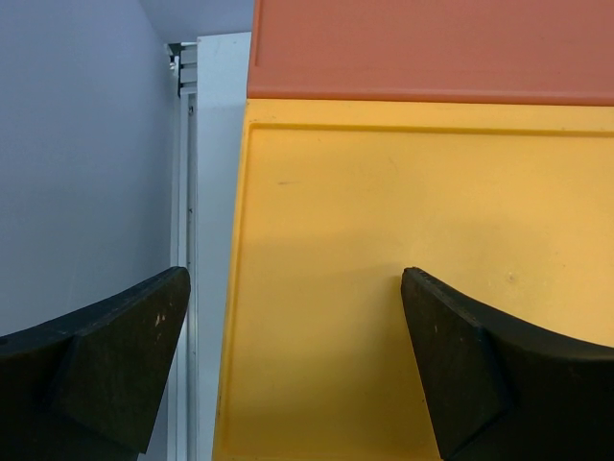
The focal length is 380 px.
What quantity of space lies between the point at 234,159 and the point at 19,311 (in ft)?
0.82

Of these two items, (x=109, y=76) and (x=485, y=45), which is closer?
(x=485, y=45)

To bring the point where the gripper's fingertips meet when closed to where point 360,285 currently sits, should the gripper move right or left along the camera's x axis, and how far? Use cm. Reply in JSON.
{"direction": "right", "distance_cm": 2.7}

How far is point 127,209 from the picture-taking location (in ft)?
1.14

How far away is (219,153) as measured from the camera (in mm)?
417

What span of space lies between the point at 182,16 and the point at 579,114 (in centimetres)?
42.1

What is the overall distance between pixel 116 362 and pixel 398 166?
0.429 feet

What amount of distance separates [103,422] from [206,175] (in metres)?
0.35

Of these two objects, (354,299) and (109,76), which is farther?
(109,76)

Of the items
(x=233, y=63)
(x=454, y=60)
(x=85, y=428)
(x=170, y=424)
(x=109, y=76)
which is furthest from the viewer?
(x=233, y=63)

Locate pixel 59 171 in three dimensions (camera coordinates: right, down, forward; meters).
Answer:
(-0.177, -0.045, 0.262)

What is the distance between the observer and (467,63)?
0.587 ft

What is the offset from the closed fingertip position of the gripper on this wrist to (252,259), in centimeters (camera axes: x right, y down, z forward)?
(-1.8, -0.6, 0.6)

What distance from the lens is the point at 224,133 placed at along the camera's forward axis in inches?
16.62

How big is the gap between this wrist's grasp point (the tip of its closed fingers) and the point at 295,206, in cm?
3.2

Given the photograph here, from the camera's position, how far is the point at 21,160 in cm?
22.7

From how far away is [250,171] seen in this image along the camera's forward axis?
0.547ft

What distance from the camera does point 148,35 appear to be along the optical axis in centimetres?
41.5

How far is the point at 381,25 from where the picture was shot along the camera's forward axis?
0.19 metres

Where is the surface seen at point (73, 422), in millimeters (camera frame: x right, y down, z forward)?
(-50, 39, 79)

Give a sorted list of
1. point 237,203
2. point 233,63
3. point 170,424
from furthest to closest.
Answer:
point 233,63 → point 170,424 → point 237,203

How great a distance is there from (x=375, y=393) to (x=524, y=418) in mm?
81

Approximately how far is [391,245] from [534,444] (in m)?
0.10

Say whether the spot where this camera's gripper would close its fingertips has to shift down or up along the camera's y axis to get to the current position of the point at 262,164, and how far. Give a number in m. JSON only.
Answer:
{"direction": "up", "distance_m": 0.048}

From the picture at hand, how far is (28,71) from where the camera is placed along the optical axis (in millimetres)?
238

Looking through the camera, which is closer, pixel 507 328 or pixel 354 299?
pixel 507 328

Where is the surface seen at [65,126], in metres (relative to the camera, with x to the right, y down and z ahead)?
(-0.178, -0.080, 0.271)
